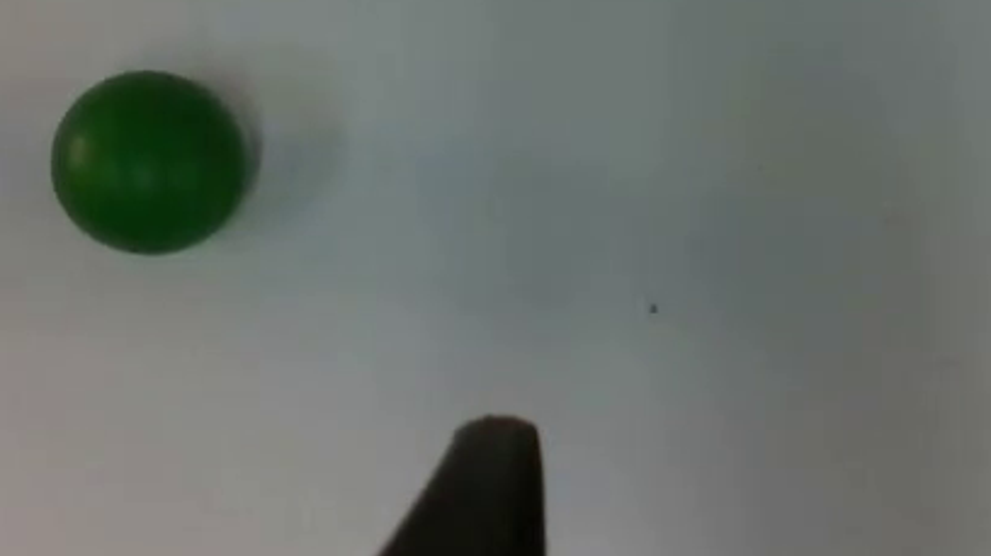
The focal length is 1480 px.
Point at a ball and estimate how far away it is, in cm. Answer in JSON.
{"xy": [144, 163], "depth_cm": 34.5}
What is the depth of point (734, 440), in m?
0.359
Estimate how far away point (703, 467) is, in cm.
35.8
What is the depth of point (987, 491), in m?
0.355
